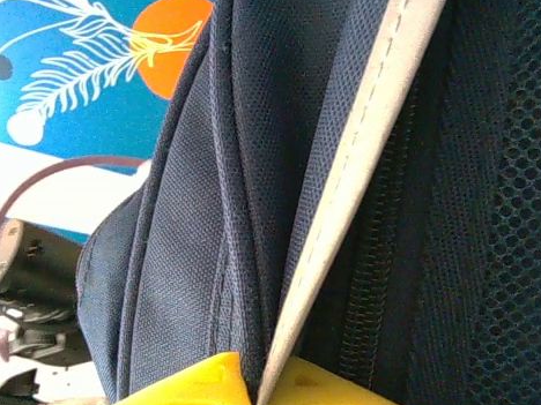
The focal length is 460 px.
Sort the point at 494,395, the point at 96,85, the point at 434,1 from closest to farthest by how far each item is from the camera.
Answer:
the point at 434,1, the point at 494,395, the point at 96,85

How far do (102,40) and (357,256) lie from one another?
2.210ft

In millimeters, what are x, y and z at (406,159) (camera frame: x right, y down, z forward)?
(31, -10, 106)

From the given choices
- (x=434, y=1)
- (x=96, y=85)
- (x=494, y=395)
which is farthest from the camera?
(x=96, y=85)

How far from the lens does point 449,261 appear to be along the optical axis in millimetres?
102

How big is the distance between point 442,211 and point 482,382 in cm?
3.8

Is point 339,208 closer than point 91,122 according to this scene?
Yes

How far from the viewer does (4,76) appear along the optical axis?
65.5cm

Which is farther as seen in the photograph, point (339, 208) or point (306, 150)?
point (306, 150)

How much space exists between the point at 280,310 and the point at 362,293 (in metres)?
0.023

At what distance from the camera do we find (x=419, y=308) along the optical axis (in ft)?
0.333

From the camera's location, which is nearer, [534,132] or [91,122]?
[534,132]

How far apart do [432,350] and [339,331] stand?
21 mm

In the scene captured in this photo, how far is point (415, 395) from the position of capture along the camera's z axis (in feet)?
0.325

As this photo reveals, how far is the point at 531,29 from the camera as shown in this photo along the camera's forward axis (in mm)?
104

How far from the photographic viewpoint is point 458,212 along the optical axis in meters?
0.103

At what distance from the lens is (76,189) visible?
74.4cm

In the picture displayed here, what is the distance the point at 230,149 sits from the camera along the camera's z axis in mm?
99

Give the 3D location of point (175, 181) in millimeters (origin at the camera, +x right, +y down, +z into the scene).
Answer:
(-27, -6, 127)

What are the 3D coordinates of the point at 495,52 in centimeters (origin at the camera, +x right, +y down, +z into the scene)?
(5.2, -3.5, 10.7)

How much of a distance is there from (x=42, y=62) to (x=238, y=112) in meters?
0.675

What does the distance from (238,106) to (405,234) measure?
0.047 metres

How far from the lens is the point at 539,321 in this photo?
0.318ft
